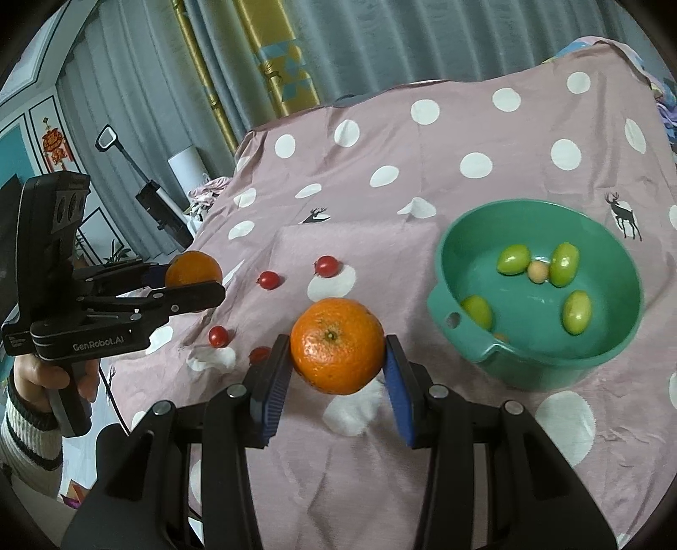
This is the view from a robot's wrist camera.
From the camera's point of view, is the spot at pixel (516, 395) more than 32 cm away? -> Nope.
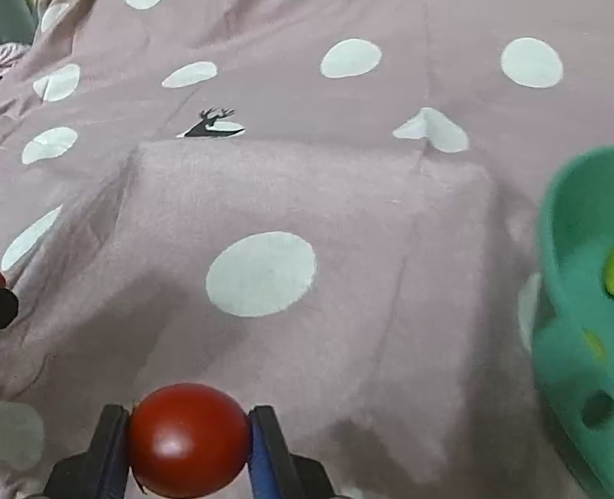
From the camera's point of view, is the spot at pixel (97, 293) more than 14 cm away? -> Yep.
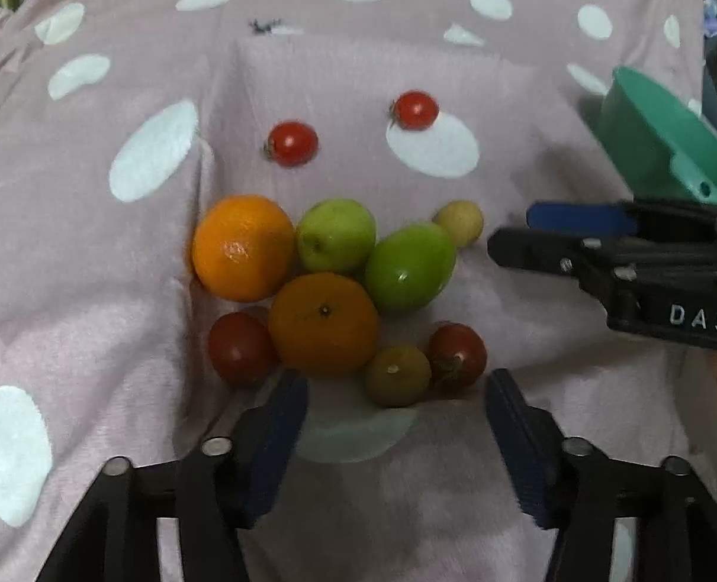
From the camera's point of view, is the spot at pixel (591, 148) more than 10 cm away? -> Yep.
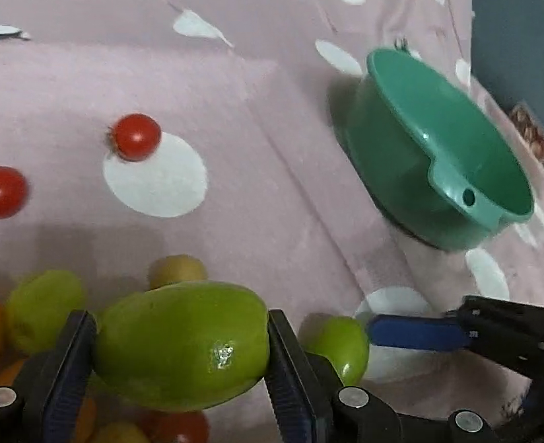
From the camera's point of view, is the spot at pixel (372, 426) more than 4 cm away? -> Yep.
